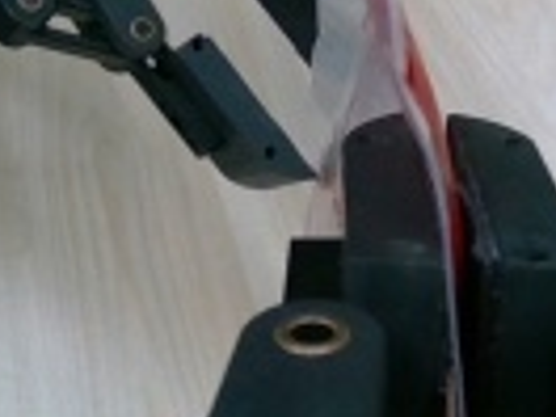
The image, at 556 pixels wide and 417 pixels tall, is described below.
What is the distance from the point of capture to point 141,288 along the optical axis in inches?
12.22

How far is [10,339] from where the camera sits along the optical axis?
0.307m

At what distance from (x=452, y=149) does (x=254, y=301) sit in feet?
0.674

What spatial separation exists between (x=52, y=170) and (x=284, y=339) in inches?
11.00

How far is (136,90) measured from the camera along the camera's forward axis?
35.1 cm

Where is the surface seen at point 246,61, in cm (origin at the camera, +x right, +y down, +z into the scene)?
(-1.2, -5.7, 35.2)

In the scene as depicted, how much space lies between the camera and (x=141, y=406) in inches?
11.45

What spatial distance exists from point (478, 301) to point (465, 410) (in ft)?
0.034

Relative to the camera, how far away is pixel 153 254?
1.038 feet

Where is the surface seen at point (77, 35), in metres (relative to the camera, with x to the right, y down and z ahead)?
(-0.042, -0.036, 0.194)

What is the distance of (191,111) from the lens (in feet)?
0.652

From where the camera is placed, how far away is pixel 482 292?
0.080 metres

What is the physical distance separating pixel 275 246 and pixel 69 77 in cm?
11.2

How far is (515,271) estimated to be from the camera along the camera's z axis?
7.7cm

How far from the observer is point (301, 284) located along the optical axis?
0.090m

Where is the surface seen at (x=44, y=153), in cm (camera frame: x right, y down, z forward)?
(-8.4, -2.1, 34.1)

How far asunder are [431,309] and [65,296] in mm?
247
